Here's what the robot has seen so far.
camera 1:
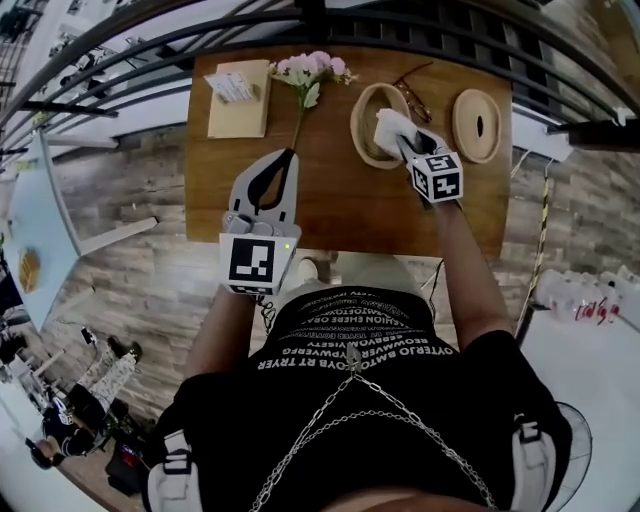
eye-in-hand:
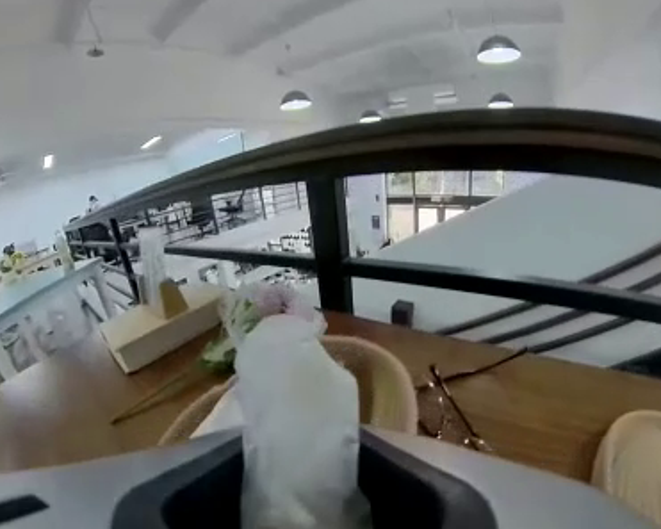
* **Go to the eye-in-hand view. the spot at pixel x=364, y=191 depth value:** 26 feet
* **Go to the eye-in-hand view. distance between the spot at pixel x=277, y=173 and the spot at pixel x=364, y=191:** 26 feet
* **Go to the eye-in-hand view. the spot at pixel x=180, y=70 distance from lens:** 11 feet
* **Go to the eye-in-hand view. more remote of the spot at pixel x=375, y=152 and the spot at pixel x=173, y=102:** The spot at pixel x=173, y=102
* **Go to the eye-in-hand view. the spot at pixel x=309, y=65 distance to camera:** 15 feet
